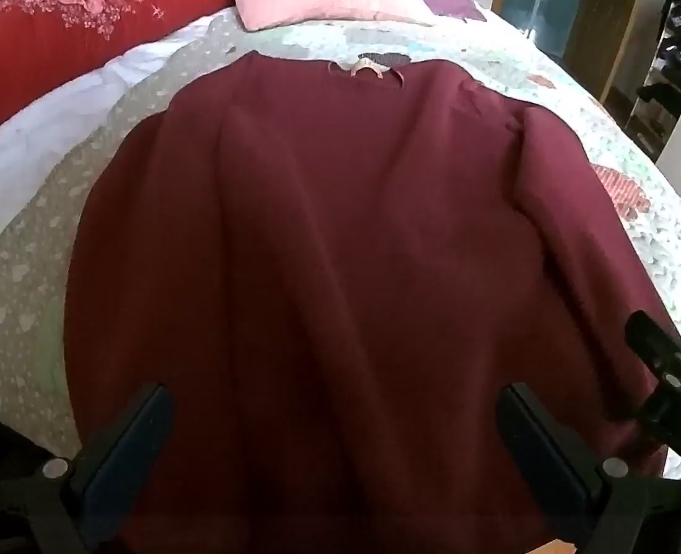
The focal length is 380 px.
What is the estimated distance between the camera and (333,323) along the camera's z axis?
19.1 cm

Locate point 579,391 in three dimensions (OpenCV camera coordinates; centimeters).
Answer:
(13.7, 6.5, 18.0)

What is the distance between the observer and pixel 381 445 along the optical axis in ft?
0.51

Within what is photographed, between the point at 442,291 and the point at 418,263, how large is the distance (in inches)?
0.90

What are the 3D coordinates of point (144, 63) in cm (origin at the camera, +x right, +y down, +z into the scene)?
(-29.2, -31.9, 44.8)

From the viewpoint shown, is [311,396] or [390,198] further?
[390,198]

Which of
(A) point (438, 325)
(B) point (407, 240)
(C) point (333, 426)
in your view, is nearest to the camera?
(C) point (333, 426)

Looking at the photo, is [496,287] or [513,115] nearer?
[496,287]

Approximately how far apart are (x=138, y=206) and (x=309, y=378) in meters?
0.17

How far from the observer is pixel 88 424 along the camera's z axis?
0.489 ft

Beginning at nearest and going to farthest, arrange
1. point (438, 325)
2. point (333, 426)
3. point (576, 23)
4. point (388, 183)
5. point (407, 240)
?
1. point (333, 426)
2. point (438, 325)
3. point (407, 240)
4. point (388, 183)
5. point (576, 23)

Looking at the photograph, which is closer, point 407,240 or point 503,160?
point 407,240

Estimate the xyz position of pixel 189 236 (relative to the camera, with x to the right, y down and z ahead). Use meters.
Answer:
(-0.092, -0.025, 0.218)

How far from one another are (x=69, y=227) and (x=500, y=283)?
309mm

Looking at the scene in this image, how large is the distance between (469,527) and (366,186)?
0.22m

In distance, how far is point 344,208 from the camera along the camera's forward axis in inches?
9.69

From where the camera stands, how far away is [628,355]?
18.1 centimetres

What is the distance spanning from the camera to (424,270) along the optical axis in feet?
0.71

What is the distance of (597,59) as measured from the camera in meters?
1.93

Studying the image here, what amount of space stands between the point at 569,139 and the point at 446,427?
0.30 metres

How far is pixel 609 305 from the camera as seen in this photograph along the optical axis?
0.20 metres

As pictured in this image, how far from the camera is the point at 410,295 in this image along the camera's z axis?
0.21 meters

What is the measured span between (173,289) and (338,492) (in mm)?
136
